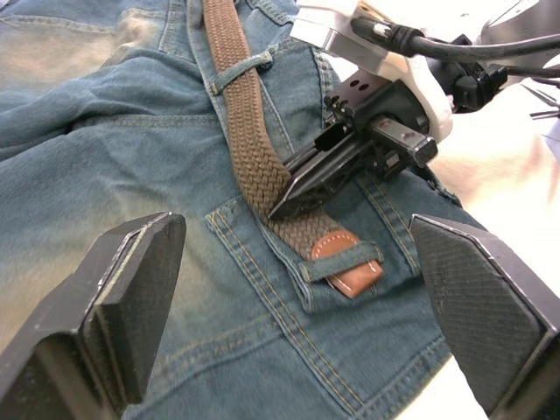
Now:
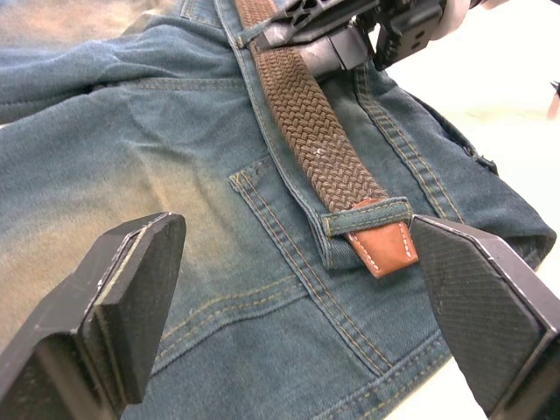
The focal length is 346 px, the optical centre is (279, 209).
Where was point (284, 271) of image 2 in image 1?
[260, 310]
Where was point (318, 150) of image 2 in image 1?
moved
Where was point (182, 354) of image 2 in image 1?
[159, 402]
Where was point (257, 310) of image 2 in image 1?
[233, 352]
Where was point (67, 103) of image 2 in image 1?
[45, 144]
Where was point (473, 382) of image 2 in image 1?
on the gripper
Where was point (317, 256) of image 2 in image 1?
[292, 295]
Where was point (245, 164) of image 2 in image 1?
[220, 203]
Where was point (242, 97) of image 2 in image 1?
[218, 134]
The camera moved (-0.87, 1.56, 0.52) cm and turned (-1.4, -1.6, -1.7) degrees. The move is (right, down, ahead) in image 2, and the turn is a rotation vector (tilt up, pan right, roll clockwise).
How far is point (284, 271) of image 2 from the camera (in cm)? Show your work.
Match in image 1: (260, 310)
Lens distortion: small
Corrected for the turn = (260, 310) rotated by (1.4, 1.6, 1.7) degrees = (267, 300)
Shift in y = 300 - 271 = 29 px
Pixels from centre = 300 - 209 = 91 px
Depth = (focal length · move down - pixels from centre · move ahead) / shift = (346 · 1.56 - 91 · 0.52) / 29 = (539.76 - 47.32) / 29 = 492.44 / 29 = 17.0 cm
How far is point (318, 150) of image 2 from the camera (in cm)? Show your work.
Match in image 1: it moved, so can't triangulate
Estimated depth ≈ 18.8 cm
